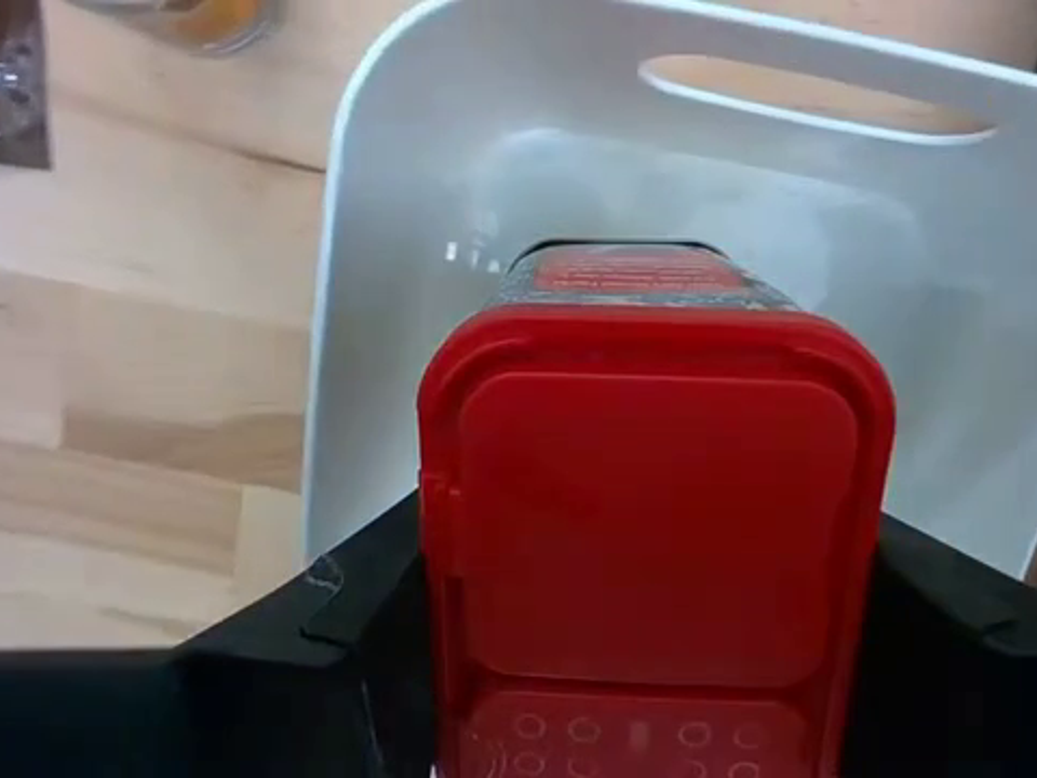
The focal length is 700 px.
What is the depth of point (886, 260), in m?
0.177
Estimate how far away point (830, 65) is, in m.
0.101
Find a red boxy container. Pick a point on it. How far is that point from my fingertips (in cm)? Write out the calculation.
Where the fingertips would meet: pixel (635, 504), depth ≈ 10.9 cm
Red boxy container: pixel (657, 413), depth ≈ 6.7 cm
Forward = object depth - fingertip depth = 6.7 - 10.9 = -4.2 cm
Right of the fingertips ≈ -0.2 cm
Down from the fingertips ≈ -1.6 cm
Straight-line distance = √(forward² + right² + down²) = √((-4.2)² + (-0.2)² + (-1.6)²) = 4.5 cm
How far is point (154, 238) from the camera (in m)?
0.174
